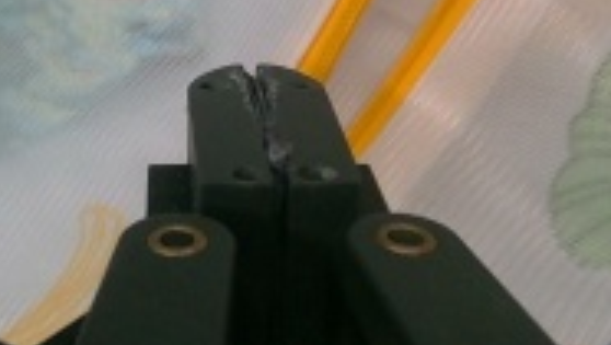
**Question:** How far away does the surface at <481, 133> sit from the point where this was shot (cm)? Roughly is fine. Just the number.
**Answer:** 12

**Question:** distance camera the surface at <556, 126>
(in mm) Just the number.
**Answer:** 122

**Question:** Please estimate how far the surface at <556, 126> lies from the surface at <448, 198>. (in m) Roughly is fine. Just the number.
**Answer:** 0.02

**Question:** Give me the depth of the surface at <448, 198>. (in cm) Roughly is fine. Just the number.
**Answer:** 12

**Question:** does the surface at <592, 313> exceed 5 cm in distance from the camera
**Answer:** Yep.

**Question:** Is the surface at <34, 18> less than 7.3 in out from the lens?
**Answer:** Yep.

